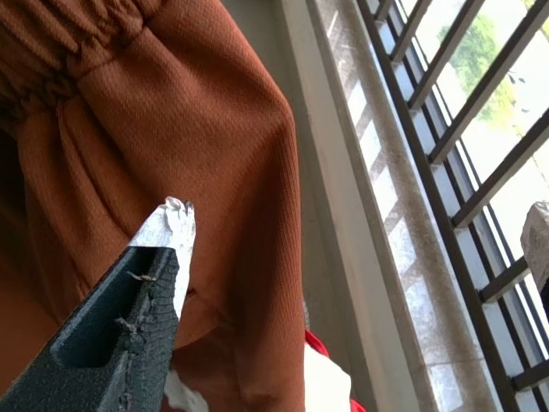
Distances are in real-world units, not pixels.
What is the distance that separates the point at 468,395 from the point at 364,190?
1.235 feet

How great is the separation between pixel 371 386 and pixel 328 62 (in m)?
0.644

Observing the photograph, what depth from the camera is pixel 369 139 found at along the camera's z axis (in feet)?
3.016

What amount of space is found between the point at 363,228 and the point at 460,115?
246 mm

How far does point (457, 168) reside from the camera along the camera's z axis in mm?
836

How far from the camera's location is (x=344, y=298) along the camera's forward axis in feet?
3.138

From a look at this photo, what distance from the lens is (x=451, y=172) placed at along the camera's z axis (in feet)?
2.738

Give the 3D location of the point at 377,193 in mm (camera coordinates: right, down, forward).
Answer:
(174, -21, 834)

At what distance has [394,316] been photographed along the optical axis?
0.741 meters

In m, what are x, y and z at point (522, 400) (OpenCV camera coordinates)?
(0.317, 0.248, 0.604)

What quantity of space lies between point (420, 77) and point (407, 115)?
108 mm

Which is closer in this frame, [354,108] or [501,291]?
[501,291]

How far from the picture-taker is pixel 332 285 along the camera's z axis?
3.345 ft

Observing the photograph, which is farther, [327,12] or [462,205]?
[327,12]

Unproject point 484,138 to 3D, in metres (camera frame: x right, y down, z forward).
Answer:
(0.344, -0.111, 0.803)

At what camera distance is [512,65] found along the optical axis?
70.4 cm

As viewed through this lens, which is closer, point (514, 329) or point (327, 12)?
point (514, 329)

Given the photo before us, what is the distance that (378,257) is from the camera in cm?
79.7

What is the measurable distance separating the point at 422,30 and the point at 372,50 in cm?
12.3

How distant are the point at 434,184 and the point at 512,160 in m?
0.159

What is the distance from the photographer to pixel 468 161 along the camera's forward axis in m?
0.838
